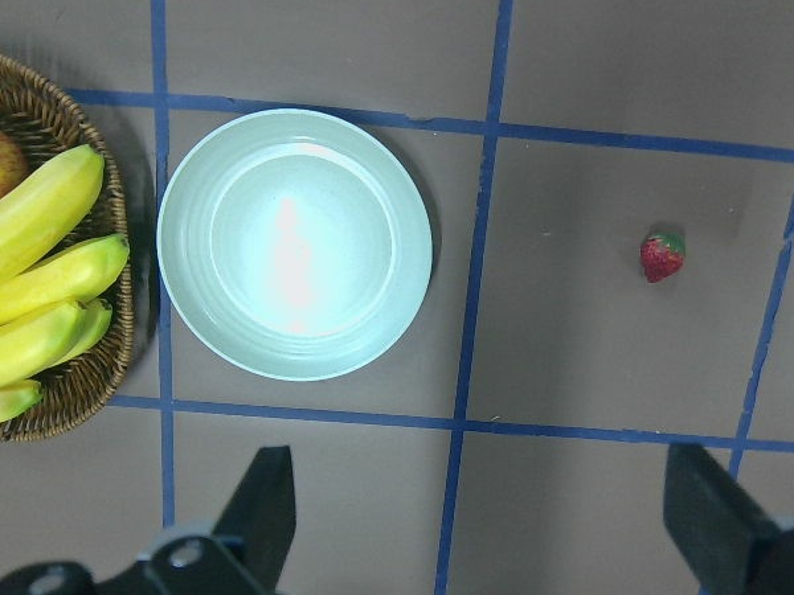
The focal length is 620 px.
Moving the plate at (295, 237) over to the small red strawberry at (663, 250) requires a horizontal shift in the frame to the right.
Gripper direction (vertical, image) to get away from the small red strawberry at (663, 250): down.
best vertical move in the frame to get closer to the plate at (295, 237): up
